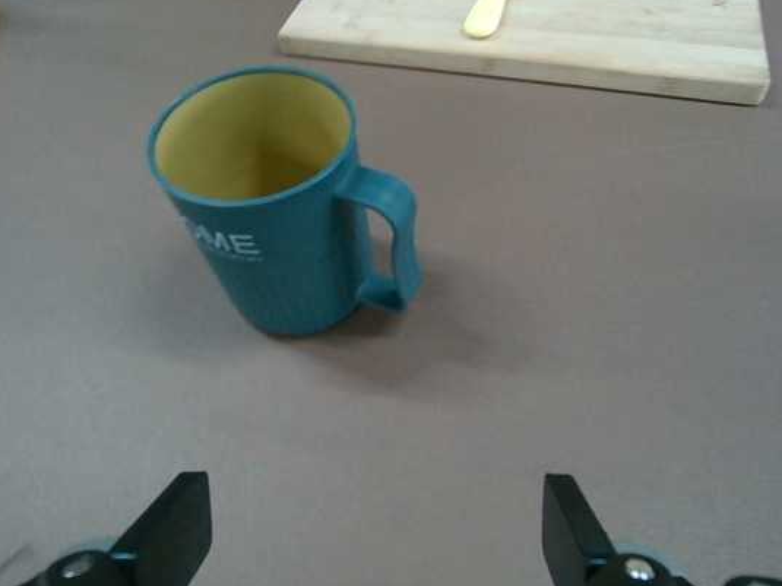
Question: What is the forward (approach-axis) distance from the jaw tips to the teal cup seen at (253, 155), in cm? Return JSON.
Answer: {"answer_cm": 12.0}

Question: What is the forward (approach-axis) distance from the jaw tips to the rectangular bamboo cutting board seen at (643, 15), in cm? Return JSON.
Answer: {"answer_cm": 25.2}

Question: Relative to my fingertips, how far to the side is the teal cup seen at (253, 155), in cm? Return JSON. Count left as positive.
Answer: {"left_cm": 6.7}

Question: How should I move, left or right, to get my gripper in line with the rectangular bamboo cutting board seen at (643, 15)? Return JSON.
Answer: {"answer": "right"}

